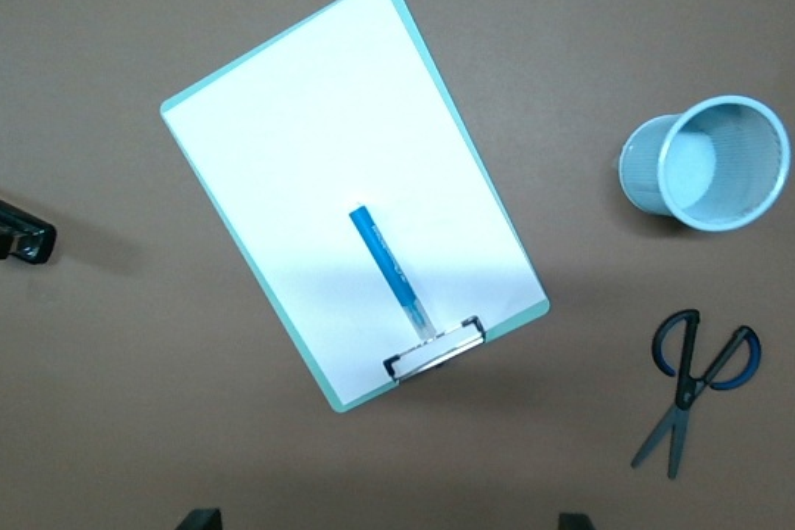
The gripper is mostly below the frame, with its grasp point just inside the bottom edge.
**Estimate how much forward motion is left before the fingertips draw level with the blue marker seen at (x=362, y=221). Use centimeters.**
That'd be 33.5 centimeters.

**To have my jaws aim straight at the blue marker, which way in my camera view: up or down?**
It's up.

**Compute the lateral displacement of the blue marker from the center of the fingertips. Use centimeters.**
From here, 4.6 centimeters left.

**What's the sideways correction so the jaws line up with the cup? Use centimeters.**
24.3 centimeters right or so.

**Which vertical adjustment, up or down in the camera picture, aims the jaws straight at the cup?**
Go up to aim at the cup.

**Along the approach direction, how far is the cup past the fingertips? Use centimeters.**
32.3 centimeters ahead.

